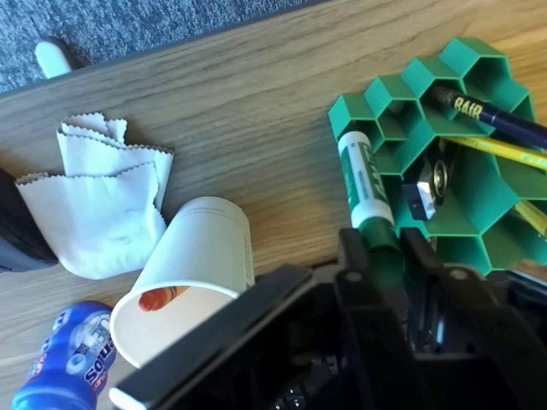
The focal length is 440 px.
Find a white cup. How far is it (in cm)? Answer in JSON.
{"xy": [202, 259], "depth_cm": 24.9}
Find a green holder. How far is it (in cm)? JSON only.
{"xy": [484, 241], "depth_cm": 25.9}
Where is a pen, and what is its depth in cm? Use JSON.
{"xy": [513, 125], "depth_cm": 21.8}
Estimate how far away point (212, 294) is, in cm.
28.8
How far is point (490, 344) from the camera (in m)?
0.090
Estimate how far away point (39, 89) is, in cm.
27.7
